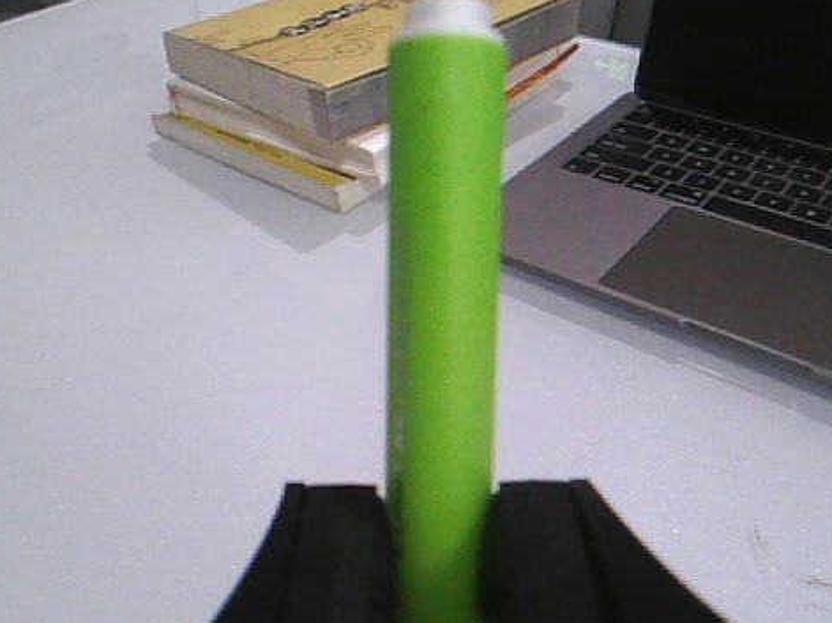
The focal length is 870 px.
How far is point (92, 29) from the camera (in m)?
0.687
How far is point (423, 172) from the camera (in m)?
0.095
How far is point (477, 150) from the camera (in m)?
0.095
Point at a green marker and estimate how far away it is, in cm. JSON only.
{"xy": [447, 55], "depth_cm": 9.2}
